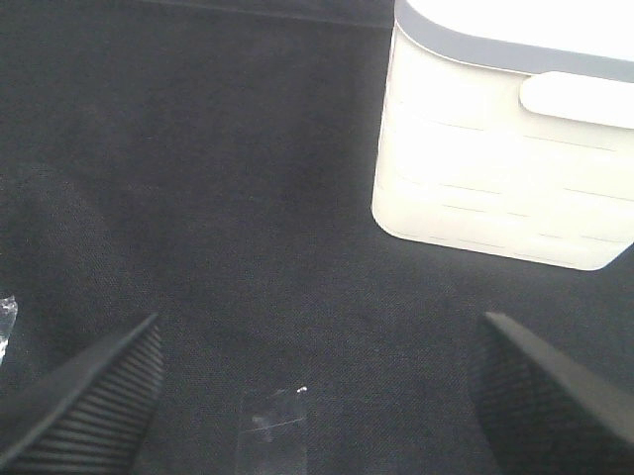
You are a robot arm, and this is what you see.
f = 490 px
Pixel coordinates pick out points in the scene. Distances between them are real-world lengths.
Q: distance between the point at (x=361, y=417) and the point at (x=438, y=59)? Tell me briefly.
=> Estimated: 23.9 cm.
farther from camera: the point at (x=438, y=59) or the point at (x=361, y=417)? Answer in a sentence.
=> The point at (x=361, y=417) lies farther out.
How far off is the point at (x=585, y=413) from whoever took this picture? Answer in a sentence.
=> I'd estimate 7.6 cm.
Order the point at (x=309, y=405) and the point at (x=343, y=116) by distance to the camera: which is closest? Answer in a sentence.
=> The closer one is the point at (x=309, y=405).
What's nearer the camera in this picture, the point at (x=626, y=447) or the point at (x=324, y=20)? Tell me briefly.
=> Should be the point at (x=626, y=447).
